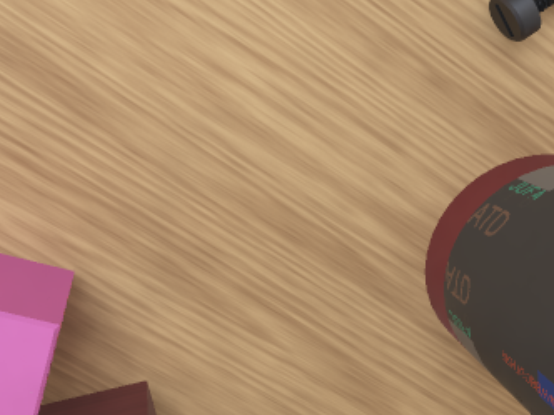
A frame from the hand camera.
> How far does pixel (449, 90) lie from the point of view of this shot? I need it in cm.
22.1 centimeters
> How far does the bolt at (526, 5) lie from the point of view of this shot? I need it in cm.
20.3 centimeters
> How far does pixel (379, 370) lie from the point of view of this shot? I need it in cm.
24.1 centimeters
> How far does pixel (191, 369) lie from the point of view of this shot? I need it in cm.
22.9 centimeters
